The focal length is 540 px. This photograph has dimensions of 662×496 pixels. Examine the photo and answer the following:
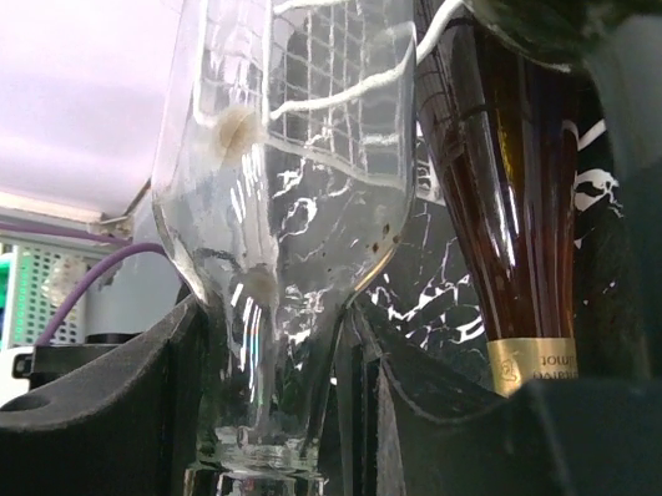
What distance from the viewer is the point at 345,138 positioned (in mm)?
120

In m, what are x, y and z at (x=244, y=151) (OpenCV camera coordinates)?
(-0.018, -0.020, 0.111)

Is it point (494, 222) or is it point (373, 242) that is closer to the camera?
point (373, 242)

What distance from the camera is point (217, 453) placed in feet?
0.367

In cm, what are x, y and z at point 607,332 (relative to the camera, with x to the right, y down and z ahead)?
(10.8, 3.3, 21.6)

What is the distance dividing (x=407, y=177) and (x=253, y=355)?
0.054m

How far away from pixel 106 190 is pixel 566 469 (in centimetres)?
65.9

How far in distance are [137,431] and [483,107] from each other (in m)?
0.174

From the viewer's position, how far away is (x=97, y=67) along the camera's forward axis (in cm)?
47.6

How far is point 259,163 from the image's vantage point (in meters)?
0.111

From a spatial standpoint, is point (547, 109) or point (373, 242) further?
point (547, 109)

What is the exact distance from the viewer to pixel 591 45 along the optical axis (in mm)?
74

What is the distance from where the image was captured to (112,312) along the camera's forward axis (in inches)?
25.46

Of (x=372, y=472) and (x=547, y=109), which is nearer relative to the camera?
(x=372, y=472)

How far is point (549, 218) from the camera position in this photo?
0.645ft

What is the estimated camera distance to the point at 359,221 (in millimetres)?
121

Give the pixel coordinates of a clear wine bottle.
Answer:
[287, 160]

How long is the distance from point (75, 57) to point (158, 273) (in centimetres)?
22.3
